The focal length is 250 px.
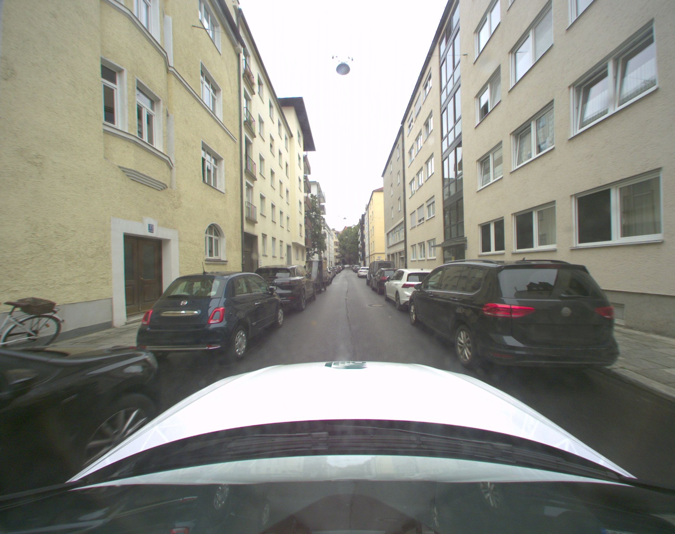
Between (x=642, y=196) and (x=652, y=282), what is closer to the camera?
(x=652, y=282)

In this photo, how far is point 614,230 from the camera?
18.1 feet

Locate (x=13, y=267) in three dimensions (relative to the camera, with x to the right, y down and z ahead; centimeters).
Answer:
(-571, 3, 439)

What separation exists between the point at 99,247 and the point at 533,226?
38.7 feet

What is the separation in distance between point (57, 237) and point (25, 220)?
0.56 meters

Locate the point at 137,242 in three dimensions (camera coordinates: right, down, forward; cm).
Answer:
(-600, -66, 740)

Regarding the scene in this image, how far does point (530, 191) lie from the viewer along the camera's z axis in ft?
25.8

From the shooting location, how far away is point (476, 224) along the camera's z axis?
11.1 meters

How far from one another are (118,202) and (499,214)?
11968 mm

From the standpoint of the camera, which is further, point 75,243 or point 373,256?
point 373,256

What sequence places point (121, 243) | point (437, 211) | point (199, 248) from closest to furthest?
point (121, 243), point (199, 248), point (437, 211)

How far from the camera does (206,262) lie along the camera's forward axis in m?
10.3

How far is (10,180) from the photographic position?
4.38 metres

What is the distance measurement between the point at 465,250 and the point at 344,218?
34103 millimetres

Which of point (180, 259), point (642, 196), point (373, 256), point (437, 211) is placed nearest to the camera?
point (642, 196)

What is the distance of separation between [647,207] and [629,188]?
576 mm

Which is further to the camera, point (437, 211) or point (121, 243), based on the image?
point (437, 211)

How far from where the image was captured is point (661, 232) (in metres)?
4.63

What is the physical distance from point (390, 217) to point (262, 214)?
63.6ft

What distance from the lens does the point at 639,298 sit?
502 cm

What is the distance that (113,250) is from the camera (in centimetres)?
626

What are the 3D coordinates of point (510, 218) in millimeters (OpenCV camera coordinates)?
(5878, -1637, 8837)

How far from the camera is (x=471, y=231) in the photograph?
38.1ft
